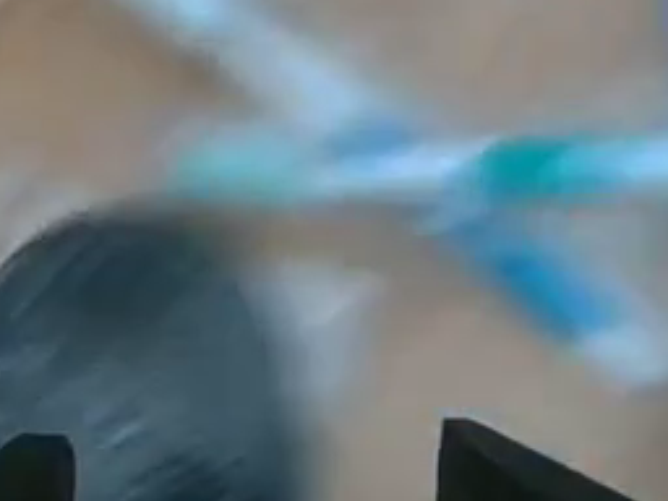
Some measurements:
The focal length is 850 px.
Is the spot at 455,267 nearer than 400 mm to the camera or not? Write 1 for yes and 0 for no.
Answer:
1
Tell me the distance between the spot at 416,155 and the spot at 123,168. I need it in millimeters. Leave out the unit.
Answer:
69
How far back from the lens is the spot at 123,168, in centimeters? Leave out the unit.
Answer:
20.2
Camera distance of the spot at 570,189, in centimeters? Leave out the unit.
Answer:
19.5
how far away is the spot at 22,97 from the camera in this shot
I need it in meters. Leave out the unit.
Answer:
0.207
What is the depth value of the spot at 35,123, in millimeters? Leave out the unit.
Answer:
205
